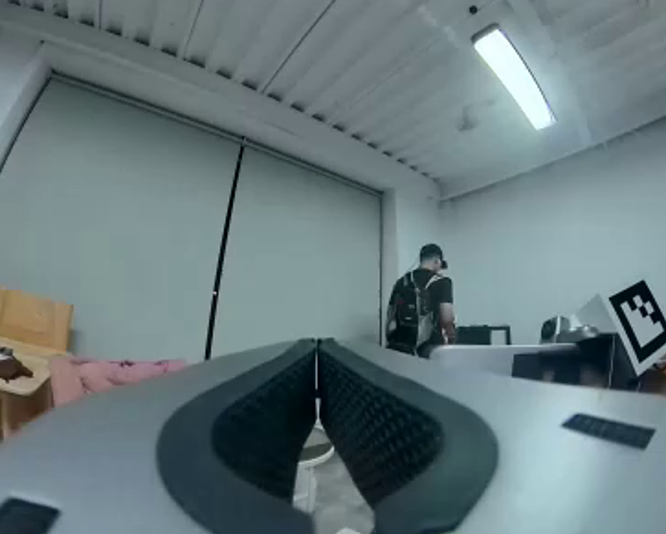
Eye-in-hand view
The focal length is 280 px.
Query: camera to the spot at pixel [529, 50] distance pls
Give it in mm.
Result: 1411 millimeters.
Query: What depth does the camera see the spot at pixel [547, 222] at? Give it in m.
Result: 2.541 meters.
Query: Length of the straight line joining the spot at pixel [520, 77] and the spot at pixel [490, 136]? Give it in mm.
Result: 1276 millimeters.
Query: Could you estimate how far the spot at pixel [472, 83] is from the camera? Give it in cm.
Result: 183.7 centimeters.
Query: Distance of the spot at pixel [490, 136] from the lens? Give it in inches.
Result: 98.6 inches.
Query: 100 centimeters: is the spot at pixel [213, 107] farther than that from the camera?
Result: Yes.
